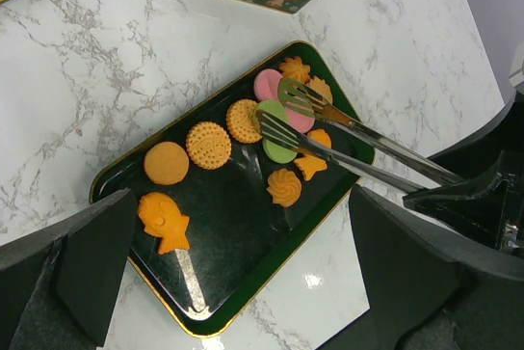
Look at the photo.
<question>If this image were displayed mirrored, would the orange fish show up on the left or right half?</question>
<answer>right</answer>
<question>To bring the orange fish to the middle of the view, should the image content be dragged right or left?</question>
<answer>right</answer>
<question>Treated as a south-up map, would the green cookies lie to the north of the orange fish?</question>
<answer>no</answer>
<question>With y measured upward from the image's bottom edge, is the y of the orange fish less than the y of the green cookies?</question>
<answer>yes</answer>
